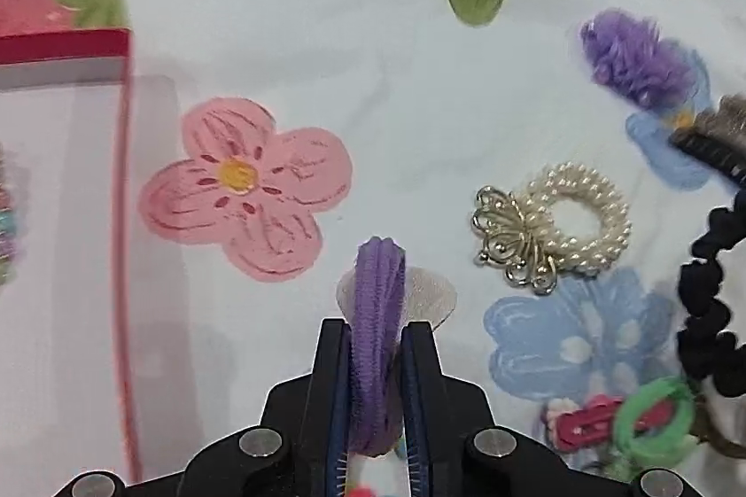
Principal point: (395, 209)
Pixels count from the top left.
Where is the gold bow located with respect to the camera? Answer as x, y, z in inches, with axes x right, y down, z forward. (3.1, 0.5, 9.1)
Camera-frame coordinates of the purple ruffled scrunchie (x right, y down, z forward), in inches? (6.5, -3.5, 12.3)
